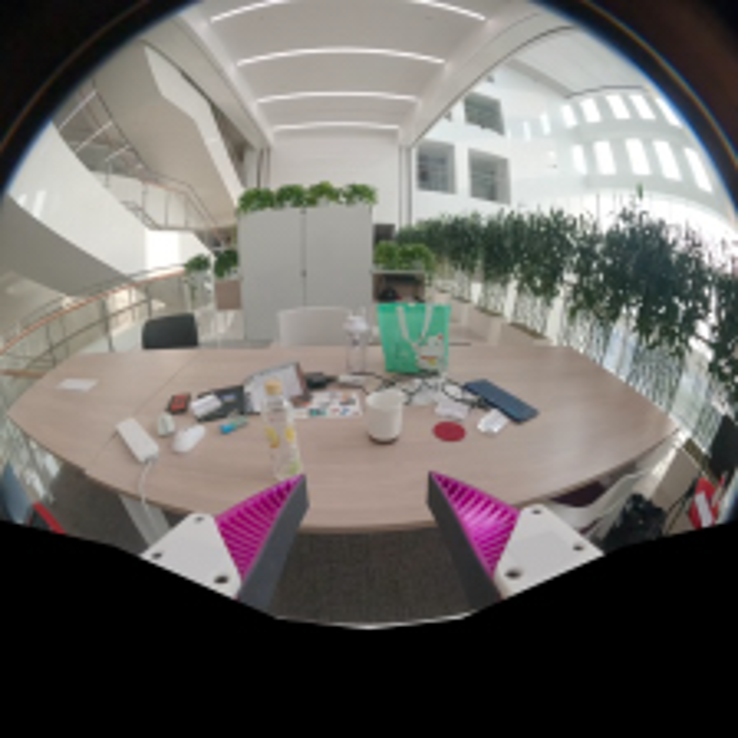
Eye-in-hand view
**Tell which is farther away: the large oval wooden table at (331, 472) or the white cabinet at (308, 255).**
The white cabinet

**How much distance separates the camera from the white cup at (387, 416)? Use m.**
0.645 m

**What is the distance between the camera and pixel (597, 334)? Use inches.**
82.2 in

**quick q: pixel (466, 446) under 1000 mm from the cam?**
Yes

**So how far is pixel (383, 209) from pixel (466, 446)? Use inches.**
328.2 in

